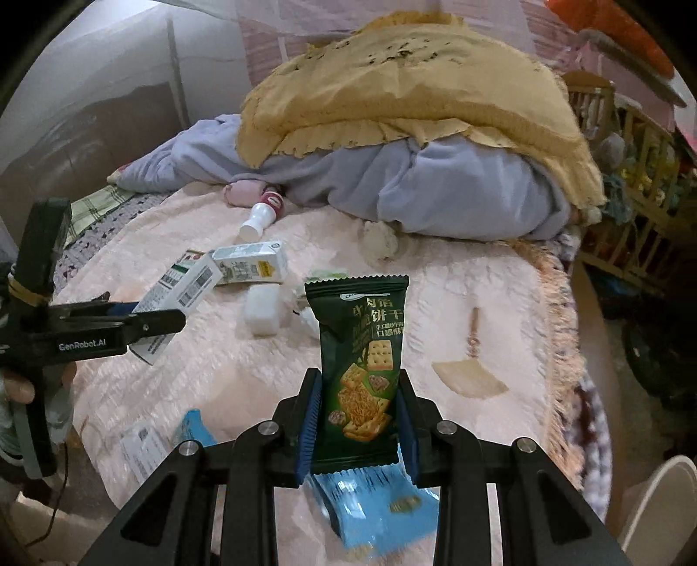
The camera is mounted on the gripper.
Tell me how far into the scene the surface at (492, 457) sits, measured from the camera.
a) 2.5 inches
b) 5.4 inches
a) 2.5 inches
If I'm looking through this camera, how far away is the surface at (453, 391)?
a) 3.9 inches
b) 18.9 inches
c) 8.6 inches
c) 8.6 inches
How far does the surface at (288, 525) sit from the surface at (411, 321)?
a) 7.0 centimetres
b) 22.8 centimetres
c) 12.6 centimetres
b) 22.8 centimetres
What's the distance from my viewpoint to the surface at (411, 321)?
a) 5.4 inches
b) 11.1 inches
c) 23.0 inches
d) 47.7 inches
b) 11.1 inches
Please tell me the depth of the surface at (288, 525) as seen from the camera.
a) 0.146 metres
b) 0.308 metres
a) 0.146 metres
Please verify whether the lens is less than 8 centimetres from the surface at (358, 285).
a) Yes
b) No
b) No
